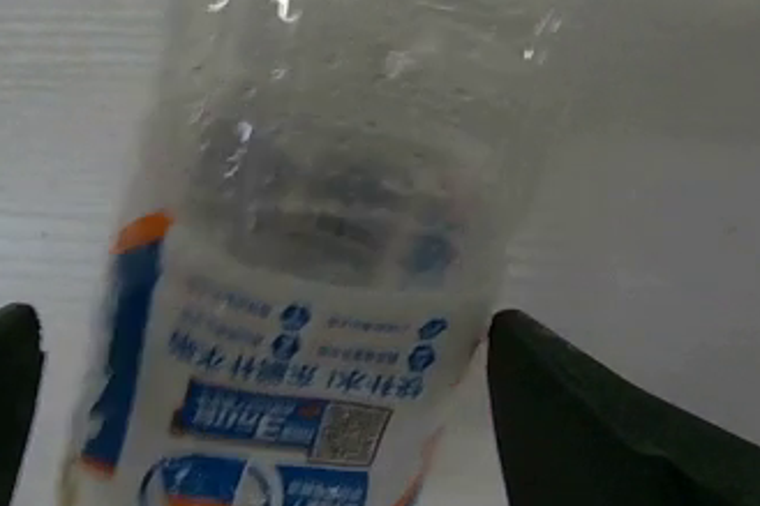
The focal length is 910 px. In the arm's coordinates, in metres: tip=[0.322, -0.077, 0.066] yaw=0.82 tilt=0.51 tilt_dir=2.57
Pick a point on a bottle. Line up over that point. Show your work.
Bottle: pixel (322, 241)
Spot straight below the gripper: (259, 327)
Offset right in the image ≈ 0.011 m
Offset up in the image ≈ 0.020 m
Image right, in the arm's axes = (cos(yaw), sin(yaw)) = (cos(0.82), sin(0.82)) = (0.682, 0.731)
Image up, in the arm's axes = (-sin(yaw), cos(yaw)) = (-0.731, 0.682)
Move = offset right × image right + offset up × image up = 0.011 × (0.682, 0.731) + 0.020 × (-0.731, 0.682) = (-0.007, 0.022) m
Goal = tip + move = (0.322, -0.077) + (-0.007, 0.022) = (0.315, -0.055) m
Length of the move = √((-0.007)² + 0.022²) = 0.023 m
Lined up before moving (within 0.02 m)? 0.023 ≥ 0.02, so no
